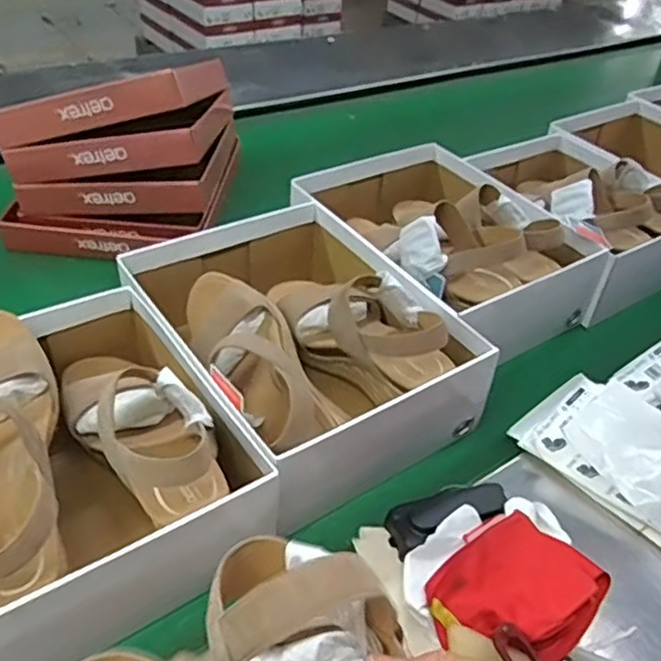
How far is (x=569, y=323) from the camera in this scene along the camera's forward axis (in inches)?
30.47

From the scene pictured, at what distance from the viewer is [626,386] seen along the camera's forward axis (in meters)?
0.697

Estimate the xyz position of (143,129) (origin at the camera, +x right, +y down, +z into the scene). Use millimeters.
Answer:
(-214, -229, 780)

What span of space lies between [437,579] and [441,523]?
0.045 metres

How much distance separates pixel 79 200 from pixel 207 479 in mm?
455

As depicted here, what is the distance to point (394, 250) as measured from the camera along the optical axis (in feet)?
2.401

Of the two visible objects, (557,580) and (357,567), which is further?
(557,580)

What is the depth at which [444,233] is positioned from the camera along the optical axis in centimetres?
76.9

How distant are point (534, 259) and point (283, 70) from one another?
898 mm

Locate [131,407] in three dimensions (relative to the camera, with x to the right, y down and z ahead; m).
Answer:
(-0.170, 0.066, 0.574)

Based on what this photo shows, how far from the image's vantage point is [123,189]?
80.2 centimetres

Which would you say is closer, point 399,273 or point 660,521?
point 660,521

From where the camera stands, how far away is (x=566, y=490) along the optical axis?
60.3 centimetres

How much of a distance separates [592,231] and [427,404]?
11.95 inches

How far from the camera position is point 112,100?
749mm

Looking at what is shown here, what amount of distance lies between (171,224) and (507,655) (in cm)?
61.4

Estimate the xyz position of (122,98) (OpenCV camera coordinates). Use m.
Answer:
(-0.227, -0.254, 0.749)

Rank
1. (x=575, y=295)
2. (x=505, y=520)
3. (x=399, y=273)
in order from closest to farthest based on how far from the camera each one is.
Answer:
(x=505, y=520) < (x=399, y=273) < (x=575, y=295)

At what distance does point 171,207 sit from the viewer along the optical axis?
829 millimetres

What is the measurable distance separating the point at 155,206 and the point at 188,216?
41mm

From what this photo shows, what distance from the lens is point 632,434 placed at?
621 millimetres

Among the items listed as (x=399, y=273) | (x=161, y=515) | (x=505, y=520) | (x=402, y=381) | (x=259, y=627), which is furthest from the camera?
(x=399, y=273)

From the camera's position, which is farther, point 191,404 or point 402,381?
point 402,381
